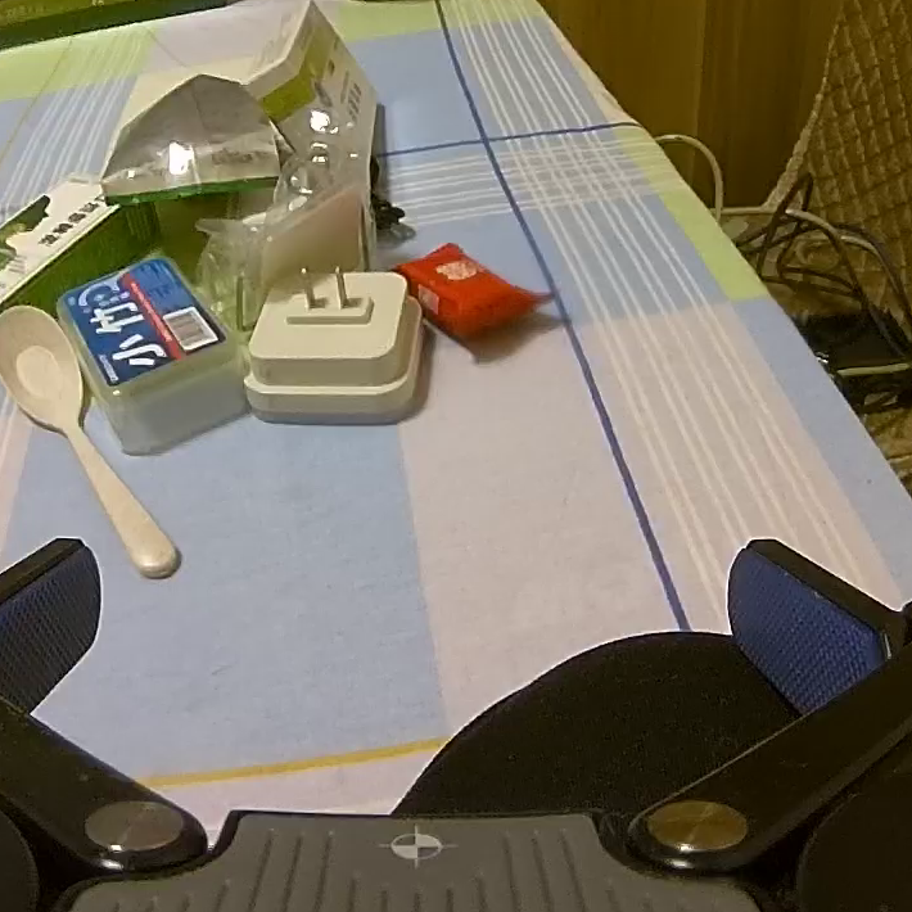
If the image were cropped to keep only x >= width / 2, would the part of the green carton seen at (x=31, y=260) be cut out?
=> yes
Moving the green carton seen at (x=31, y=260) away from the photo's centre by pulling: which side is the puller on, right or left?
=> left
From the camera's view, would pushing the silver pouch on its left side make it slide toward the red packet seen at (x=469, y=292)?
=> yes
Interpolating halfway from the red packet seen at (x=469, y=292) toward the silver pouch, is the new point to the right or left of where you started?
=> left
